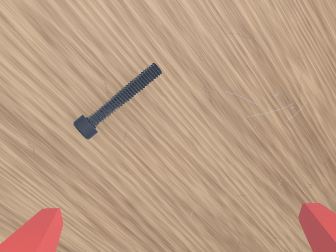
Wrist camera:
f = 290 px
Q: Quick one: how much further out is point (232,234) than the bolt @ (116,101)?
A: 0.054 metres
Q: How far into the scene is point (97,109), counting from the camera?
A: 0.162 metres
Q: Say the depth of point (298,226).
A: 0.230 metres
Q: From this vantage point, how far off is point (314,71)?
A: 0.209 metres
Q: Report the depth value at point (115,159).
A: 0.170 metres
Q: whether point (157,160) is farther from the viewer than point (16,199)
A: yes
Q: Give me the direct distance from the bolt @ (116,101) to point (298,226).
A: 0.176 metres
